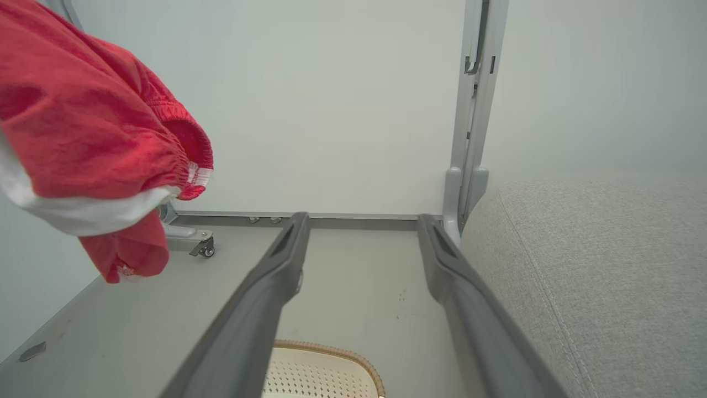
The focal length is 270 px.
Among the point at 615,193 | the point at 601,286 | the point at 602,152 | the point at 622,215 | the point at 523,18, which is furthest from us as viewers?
the point at 602,152

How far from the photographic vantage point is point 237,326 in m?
0.064

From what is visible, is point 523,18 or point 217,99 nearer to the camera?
point 523,18

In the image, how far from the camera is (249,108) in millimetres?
723

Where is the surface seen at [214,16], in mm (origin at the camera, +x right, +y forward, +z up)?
(-321, 614, 421)

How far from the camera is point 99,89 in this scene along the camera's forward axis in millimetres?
132

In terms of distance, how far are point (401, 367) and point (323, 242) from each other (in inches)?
16.95

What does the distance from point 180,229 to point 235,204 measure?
0.180 m

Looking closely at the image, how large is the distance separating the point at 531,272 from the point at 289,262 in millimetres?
319

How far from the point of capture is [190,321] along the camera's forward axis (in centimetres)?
66.9

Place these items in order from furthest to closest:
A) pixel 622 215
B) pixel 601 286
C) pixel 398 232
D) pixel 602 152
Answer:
pixel 398 232
pixel 602 152
pixel 622 215
pixel 601 286

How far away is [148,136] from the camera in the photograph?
0.152 meters

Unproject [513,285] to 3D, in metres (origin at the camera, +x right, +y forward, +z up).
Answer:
(0.189, 0.314, -0.103)

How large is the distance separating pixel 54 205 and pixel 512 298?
388 millimetres

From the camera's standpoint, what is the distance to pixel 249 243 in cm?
90.6

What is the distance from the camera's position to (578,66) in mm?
555

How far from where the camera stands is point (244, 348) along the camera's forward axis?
0.061 meters

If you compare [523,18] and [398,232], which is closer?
[523,18]

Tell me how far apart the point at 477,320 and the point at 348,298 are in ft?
2.156

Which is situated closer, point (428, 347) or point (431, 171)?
point (428, 347)

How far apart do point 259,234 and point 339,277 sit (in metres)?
0.361

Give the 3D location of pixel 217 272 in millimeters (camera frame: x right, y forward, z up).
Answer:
(-405, 808, -223)

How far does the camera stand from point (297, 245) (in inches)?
3.69
